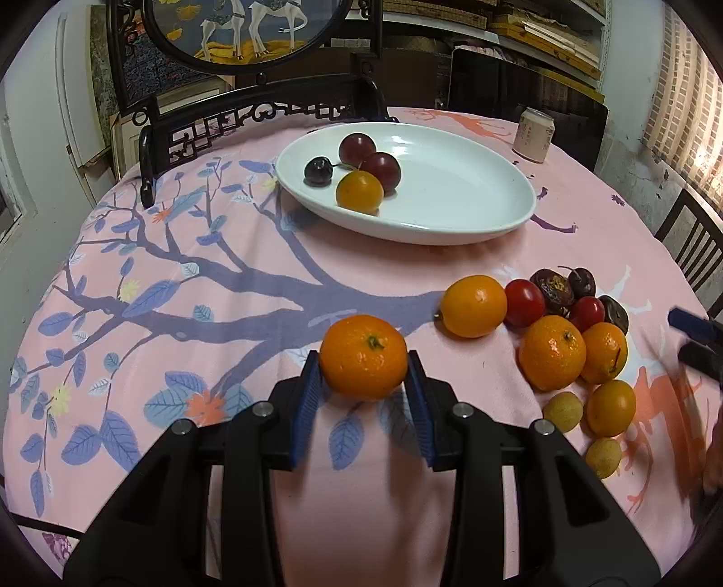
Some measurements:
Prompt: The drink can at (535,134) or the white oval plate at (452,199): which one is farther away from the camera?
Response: The drink can

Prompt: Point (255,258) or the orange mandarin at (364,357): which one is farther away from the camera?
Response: Point (255,258)

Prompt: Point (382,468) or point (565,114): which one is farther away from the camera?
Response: Point (565,114)

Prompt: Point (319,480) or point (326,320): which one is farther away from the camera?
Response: Point (326,320)

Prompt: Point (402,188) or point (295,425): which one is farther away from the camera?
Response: Point (402,188)

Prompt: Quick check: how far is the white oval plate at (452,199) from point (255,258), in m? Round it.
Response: 0.19 m

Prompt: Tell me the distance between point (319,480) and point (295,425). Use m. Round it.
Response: 0.05 m

